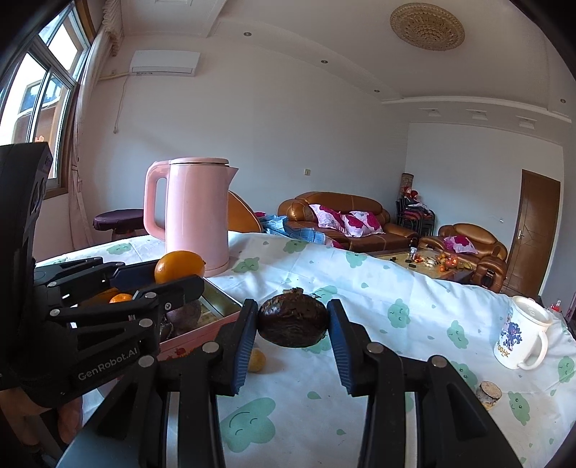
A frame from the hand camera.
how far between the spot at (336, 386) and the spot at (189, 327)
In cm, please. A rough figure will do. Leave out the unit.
19

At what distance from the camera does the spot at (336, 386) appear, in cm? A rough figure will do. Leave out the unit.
20

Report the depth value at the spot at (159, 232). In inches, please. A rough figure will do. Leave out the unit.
16

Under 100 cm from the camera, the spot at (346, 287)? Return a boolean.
True

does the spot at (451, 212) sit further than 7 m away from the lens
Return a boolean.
False

